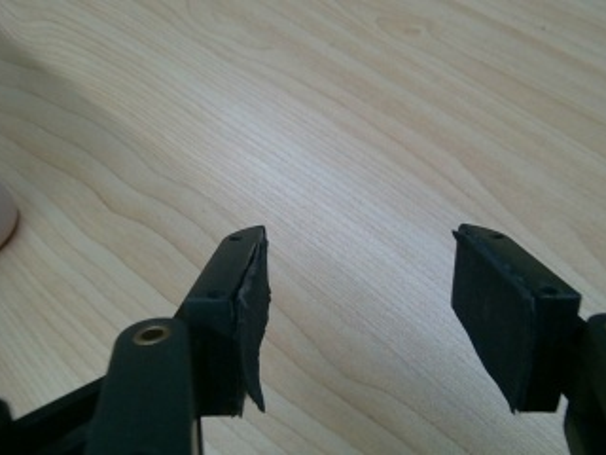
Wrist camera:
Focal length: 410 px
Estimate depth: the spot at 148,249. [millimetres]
188 mm
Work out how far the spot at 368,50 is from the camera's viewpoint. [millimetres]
236 mm
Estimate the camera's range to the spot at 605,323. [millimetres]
65 mm
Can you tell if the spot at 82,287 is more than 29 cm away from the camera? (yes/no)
No
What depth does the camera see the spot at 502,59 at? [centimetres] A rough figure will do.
22 cm
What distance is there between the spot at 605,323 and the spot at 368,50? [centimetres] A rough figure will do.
21 cm
